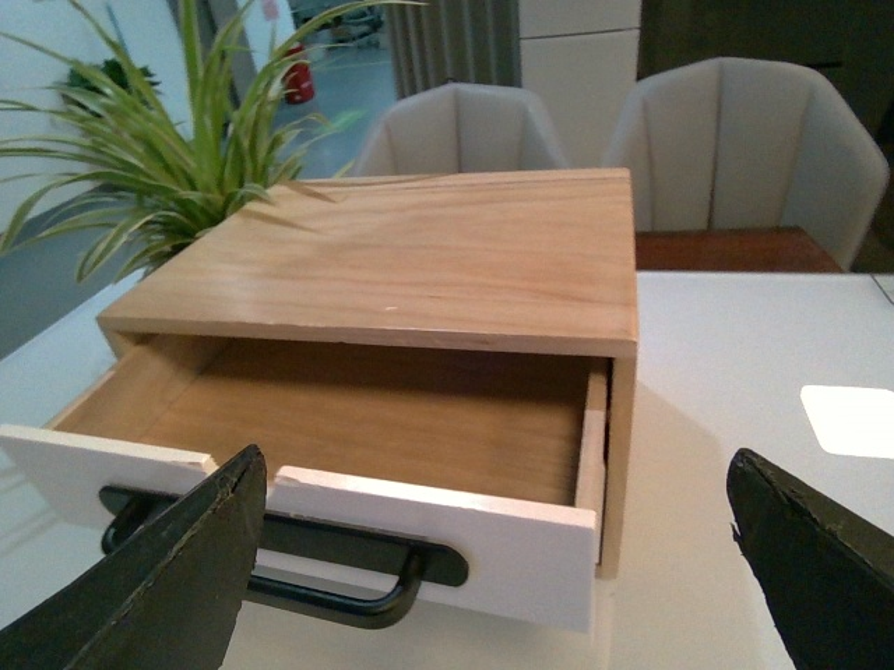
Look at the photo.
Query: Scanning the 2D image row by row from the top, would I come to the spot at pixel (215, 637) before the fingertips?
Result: No.
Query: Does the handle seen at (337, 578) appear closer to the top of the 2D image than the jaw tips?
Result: No.
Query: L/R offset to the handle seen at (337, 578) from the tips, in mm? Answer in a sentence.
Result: Taken left-right from the claw, the handle seen at (337, 578) is located 60 mm left.
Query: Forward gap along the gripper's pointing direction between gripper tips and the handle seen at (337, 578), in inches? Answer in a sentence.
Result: The along-axis distance from the fingertips to the handle seen at (337, 578) works out to 3.7 in.
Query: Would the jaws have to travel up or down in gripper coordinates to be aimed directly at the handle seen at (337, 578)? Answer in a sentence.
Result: For pointing at the handle seen at (337, 578), the required vertical shift in the gripper frame is down.
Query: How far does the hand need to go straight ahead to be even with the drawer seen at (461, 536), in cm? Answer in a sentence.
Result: For the fingertips to be even with the drawer seen at (461, 536), the arm must advance 8.4 cm.
